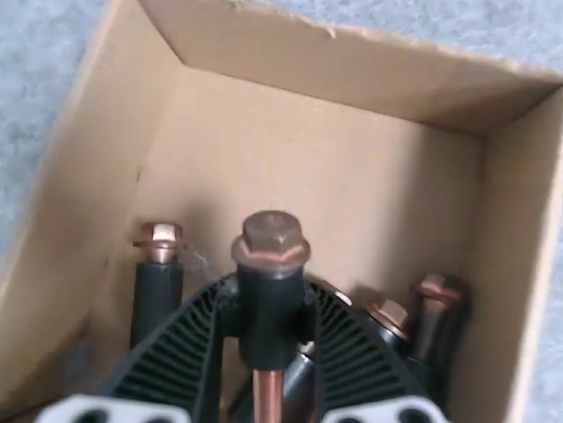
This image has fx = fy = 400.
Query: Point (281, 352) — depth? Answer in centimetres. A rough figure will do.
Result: 11
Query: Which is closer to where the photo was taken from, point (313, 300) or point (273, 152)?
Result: point (313, 300)
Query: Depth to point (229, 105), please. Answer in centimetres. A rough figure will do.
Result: 18
